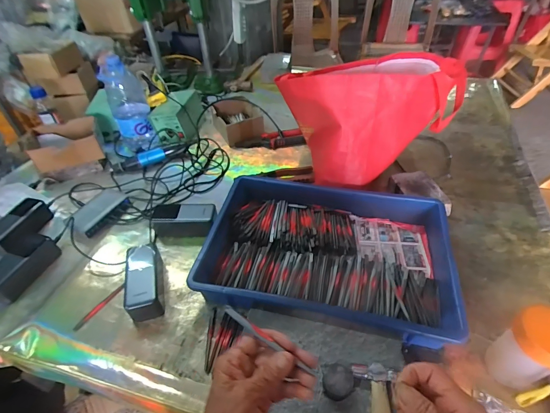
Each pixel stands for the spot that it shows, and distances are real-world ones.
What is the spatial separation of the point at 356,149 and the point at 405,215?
161mm

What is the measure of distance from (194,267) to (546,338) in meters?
0.487

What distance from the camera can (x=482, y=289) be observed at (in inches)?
22.20

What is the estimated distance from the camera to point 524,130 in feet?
5.847

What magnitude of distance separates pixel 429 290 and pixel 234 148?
59.6 cm

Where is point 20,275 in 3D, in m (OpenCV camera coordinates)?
(-0.465, 0.126, 0.572)

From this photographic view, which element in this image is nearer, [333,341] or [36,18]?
[333,341]

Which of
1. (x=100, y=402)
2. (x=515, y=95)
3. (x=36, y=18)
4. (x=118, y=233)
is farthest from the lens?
(x=515, y=95)

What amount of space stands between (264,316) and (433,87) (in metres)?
0.522

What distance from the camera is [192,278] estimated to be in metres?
0.519

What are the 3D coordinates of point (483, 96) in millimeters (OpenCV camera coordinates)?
(690, -364, 1034)

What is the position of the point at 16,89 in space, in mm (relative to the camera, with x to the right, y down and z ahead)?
(-959, -433, 1162)

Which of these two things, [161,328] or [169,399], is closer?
[169,399]

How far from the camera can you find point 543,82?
1.889 metres

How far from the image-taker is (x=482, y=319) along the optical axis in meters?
0.526

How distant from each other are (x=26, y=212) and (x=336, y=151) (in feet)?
2.145

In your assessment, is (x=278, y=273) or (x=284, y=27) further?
(x=284, y=27)

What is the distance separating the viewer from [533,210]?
2.209 ft

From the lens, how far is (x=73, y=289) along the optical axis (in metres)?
0.579

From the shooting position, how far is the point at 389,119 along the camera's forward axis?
2.033ft

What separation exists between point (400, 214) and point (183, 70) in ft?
3.238

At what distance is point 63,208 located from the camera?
733 mm

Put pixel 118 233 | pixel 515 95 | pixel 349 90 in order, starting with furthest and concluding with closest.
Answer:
1. pixel 515 95
2. pixel 118 233
3. pixel 349 90
